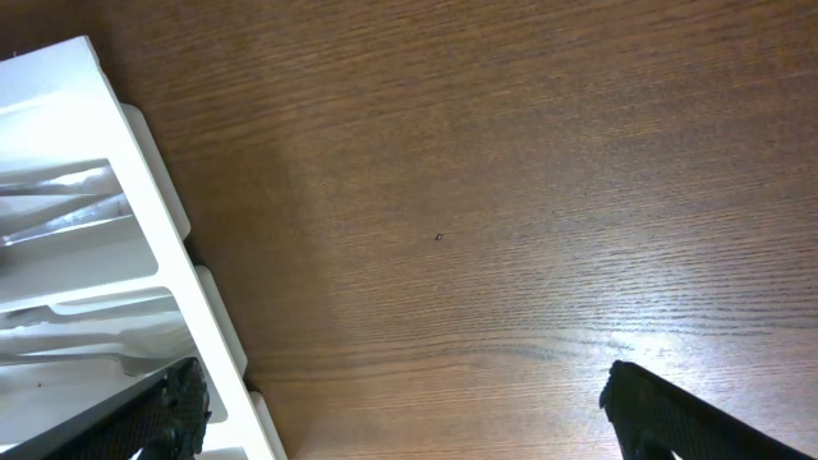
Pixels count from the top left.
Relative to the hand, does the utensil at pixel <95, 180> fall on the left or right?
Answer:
Left!
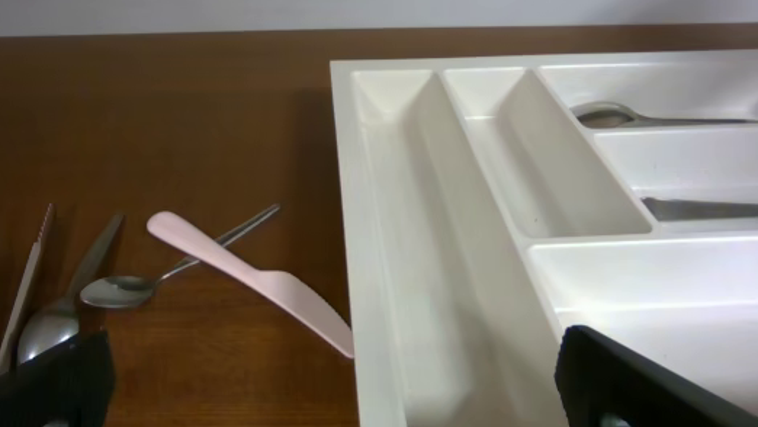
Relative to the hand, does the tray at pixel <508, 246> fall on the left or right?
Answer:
Right!
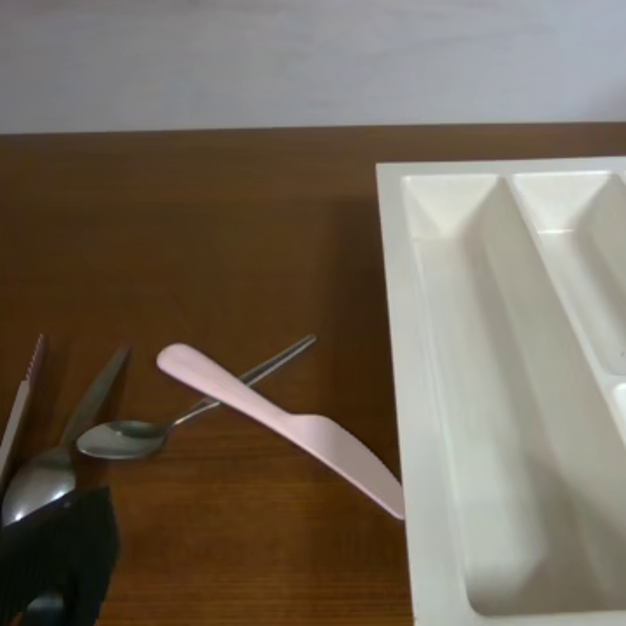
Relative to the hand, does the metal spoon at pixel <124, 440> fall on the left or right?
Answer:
Left!
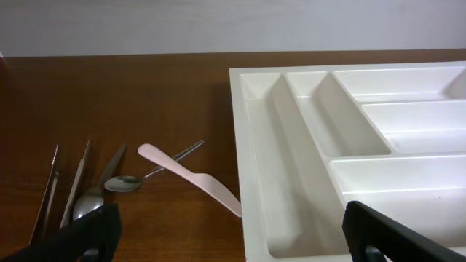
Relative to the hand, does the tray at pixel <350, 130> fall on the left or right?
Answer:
Right!
